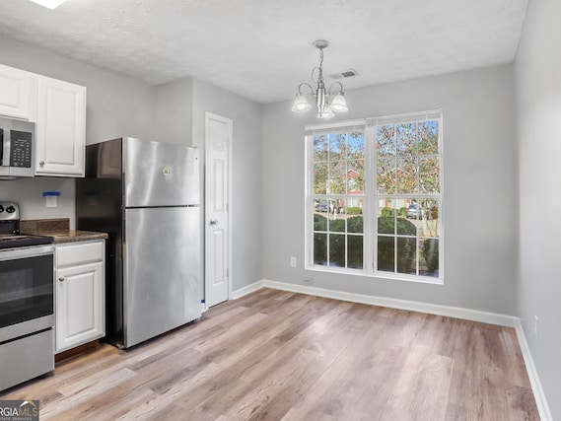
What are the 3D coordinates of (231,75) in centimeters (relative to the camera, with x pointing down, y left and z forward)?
(-143, 52, 361)

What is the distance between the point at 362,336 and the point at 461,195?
5.73ft

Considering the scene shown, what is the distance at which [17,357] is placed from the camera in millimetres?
2244

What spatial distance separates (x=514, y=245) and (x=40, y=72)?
4.53 m

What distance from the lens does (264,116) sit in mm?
4690

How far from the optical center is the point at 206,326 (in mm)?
3296

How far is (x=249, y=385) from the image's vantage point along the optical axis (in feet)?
7.43

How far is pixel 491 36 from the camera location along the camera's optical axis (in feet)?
8.83

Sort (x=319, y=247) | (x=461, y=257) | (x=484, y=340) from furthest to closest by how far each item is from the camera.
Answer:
(x=319, y=247)
(x=461, y=257)
(x=484, y=340)

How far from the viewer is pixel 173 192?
315 cm

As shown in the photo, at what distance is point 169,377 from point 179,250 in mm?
1156

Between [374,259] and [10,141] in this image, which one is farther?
[374,259]

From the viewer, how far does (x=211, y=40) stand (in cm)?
283

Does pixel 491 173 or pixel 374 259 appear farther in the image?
pixel 374 259

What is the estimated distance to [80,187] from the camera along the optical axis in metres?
3.21

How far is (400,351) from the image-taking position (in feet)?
8.86

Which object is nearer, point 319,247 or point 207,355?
point 207,355

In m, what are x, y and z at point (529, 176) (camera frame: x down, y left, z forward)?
(-0.23, -1.75, 2.32)

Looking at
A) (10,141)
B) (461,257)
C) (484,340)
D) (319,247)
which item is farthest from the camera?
(319,247)

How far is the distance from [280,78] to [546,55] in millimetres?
2473

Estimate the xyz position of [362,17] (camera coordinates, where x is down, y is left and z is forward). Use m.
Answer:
(-1.39, -0.59, 2.42)

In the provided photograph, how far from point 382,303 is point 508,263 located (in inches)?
52.4

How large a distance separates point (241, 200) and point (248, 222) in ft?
1.08
